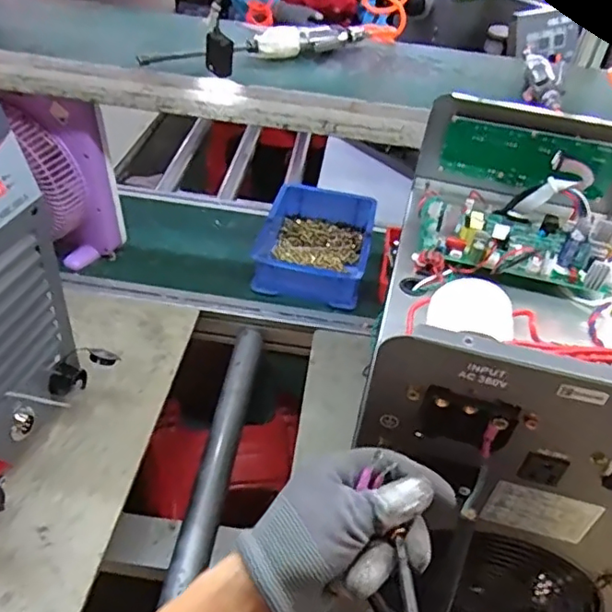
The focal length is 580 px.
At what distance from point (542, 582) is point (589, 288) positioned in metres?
0.30

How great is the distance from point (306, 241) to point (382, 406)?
84.4cm

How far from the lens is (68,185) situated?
103.5 cm

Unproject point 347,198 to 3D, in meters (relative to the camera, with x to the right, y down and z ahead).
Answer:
(0.088, -0.231, 1.255)

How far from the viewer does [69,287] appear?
106.3cm

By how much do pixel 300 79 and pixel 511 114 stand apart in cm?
35.6

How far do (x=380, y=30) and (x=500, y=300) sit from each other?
729 millimetres

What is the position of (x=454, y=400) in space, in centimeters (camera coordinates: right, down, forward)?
(9.8, 6.2, 38.2)

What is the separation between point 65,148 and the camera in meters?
0.98

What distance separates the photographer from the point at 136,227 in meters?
1.19

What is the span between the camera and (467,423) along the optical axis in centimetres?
38.7

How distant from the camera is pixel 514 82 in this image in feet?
3.08

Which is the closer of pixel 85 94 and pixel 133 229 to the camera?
pixel 85 94

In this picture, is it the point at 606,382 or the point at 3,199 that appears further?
the point at 3,199

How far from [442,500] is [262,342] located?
0.72 meters

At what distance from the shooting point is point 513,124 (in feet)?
2.28

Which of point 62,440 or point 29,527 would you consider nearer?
point 29,527

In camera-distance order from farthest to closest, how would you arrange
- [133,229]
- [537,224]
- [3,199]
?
[133,229]
[537,224]
[3,199]

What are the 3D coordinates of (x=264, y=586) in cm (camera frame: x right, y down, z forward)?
(-2.3, 15.4, 31.9)

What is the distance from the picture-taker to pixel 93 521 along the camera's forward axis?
73.3 centimetres

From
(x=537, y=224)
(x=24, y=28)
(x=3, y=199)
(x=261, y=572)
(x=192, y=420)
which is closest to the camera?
(x=261, y=572)

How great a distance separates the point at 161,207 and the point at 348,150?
0.60 metres

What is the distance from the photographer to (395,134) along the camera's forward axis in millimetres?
839
